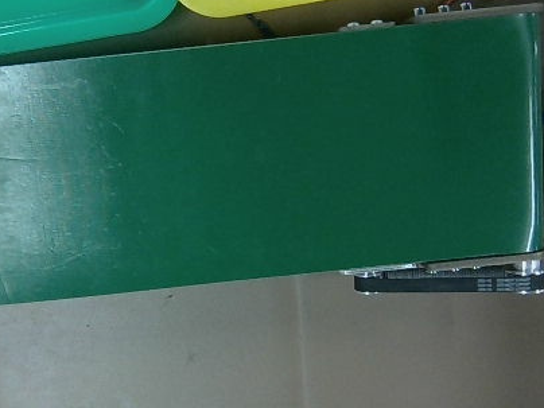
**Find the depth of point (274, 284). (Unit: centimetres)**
47.5

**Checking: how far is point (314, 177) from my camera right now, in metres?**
0.389

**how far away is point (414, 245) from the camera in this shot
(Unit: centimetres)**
39.9

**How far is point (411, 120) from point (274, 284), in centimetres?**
16.7

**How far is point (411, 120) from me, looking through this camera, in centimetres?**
38.6

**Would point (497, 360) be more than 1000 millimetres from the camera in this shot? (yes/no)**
no

